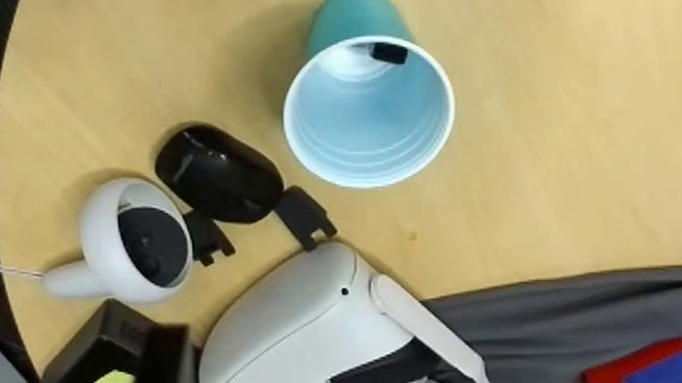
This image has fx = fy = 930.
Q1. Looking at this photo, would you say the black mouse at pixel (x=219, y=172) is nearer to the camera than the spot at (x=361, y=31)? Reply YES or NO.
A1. NO

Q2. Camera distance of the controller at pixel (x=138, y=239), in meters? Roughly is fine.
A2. 0.65 meters

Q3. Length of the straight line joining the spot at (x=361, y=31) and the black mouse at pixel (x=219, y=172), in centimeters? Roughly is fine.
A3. 17 centimeters

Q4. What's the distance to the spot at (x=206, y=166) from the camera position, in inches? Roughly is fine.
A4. 25 inches

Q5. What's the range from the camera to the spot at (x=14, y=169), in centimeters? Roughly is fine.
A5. 65 centimeters

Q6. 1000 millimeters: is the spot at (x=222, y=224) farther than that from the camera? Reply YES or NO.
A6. NO

